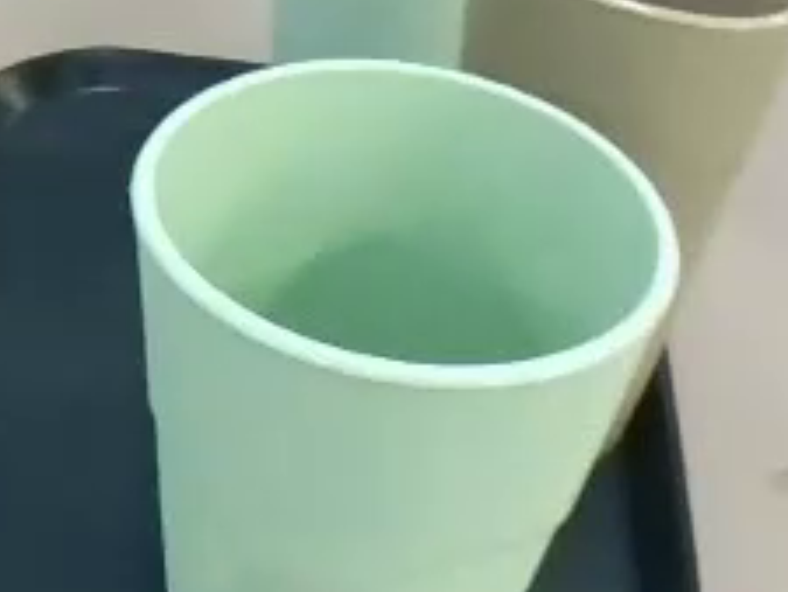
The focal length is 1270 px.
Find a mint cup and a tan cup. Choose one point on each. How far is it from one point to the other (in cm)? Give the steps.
Mint cup: at (408, 271), depth ≈ 25.0 cm
Tan cup: at (670, 19), depth ≈ 24.9 cm
Difference in the image plane ≈ 8.1 cm
Depth difference = 25.0 - 24.9 = 0.1 cm
Distance = √(difference in the image plane² + depth difference²) = √(8.1² + 0.1²) = 8.1 cm
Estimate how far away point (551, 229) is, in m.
0.225
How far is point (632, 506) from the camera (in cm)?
36.3
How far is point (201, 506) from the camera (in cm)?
21.1
